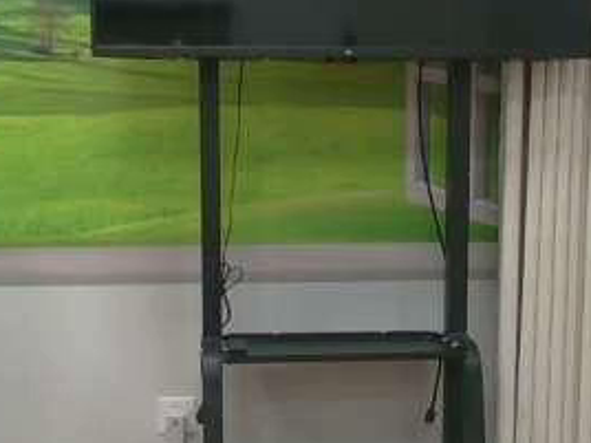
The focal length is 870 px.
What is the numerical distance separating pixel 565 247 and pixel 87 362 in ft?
3.50

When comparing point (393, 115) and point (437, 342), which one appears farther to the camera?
point (393, 115)

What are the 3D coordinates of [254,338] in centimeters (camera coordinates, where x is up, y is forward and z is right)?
(-25.2, 183.5, -8.9)

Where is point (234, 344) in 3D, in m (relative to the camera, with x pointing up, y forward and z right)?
(-0.258, 1.777, -0.128)

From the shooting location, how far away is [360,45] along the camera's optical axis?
167.6 centimetres

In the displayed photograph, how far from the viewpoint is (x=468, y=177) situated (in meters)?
1.82

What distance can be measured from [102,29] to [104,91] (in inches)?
11.11

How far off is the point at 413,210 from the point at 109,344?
2.435 ft

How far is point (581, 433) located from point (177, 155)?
1.06 m

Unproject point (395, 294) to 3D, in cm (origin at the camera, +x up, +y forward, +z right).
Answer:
(-16.6, 194.3, 22.3)

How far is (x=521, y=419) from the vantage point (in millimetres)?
1816

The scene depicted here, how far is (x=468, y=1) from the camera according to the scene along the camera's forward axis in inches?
66.57

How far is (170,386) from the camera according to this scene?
1.92 m

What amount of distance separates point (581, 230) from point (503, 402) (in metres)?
0.40

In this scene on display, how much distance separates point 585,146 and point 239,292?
2.604ft

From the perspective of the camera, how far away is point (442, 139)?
193.4cm

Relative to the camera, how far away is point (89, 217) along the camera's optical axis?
1899 millimetres

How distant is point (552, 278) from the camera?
5.935ft

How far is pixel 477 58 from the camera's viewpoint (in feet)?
5.60

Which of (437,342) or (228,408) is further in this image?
(228,408)
